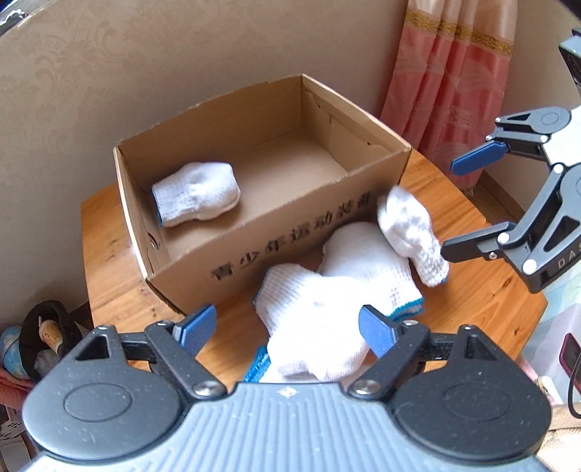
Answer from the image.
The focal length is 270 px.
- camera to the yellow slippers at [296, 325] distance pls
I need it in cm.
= No yellow slippers in view.
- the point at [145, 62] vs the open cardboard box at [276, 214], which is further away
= point at [145, 62]
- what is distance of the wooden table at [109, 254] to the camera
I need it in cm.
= 32.7
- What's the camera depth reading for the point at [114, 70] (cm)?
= 36.0
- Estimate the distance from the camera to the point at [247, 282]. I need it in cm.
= 28.9
